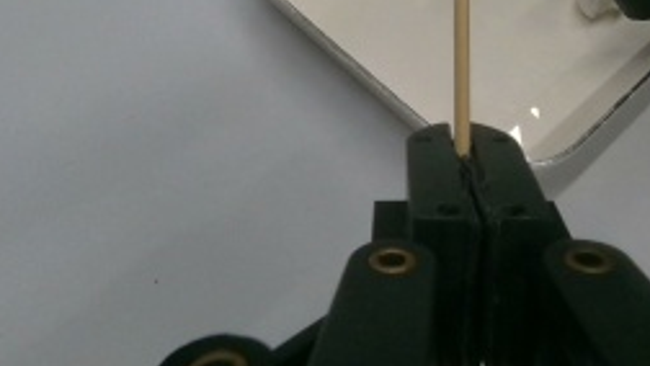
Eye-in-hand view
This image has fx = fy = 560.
distance from camera to the point at <109, 356> ... 15.2 centimeters
farthest of the point at <460, 308> and the point at <542, 114> ... the point at <542, 114>
the point at <9, 194> distance to camera ... 17.5 centimeters
